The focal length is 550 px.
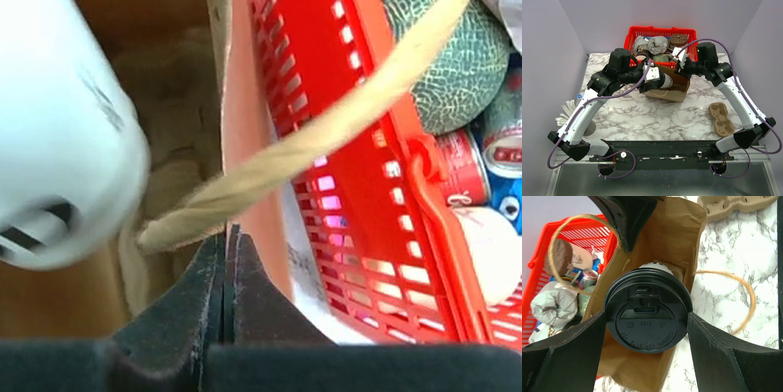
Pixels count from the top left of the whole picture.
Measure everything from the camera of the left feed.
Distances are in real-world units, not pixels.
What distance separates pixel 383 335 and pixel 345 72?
0.611ft

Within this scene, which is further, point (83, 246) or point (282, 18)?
point (282, 18)

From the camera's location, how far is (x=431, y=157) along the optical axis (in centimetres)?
25.1

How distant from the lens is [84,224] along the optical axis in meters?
0.153

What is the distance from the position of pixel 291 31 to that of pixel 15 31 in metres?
0.292

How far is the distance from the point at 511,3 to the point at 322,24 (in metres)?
0.121

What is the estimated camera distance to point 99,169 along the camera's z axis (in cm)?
14.4

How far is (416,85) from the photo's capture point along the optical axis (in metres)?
0.380

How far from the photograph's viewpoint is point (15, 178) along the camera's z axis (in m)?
0.124

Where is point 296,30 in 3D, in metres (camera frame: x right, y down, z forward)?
(0.024, -0.113, 0.369)

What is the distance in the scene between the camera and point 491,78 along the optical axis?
0.387 meters

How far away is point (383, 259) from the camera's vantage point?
0.344 meters

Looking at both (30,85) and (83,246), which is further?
(83,246)

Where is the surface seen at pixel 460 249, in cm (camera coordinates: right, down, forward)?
(9.3, 2.5, 25.8)

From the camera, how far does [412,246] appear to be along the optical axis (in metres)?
0.309

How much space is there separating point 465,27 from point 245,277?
325mm

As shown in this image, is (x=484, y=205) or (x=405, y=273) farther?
(x=484, y=205)
